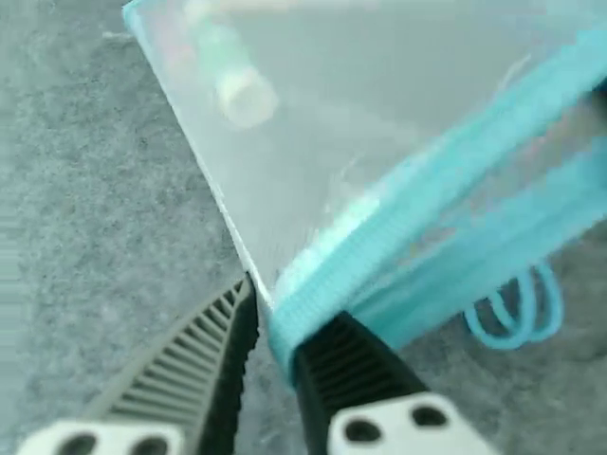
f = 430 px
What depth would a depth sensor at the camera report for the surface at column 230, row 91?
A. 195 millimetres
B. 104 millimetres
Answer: A. 195 millimetres
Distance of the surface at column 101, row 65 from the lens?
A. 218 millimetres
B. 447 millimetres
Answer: A. 218 millimetres
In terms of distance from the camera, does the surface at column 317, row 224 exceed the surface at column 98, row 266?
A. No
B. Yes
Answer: A. No
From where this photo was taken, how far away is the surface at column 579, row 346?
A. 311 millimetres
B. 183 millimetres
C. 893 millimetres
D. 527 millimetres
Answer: B. 183 millimetres
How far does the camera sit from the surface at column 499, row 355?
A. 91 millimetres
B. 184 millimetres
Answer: B. 184 millimetres
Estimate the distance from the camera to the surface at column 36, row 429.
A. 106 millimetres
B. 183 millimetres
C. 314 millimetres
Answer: B. 183 millimetres
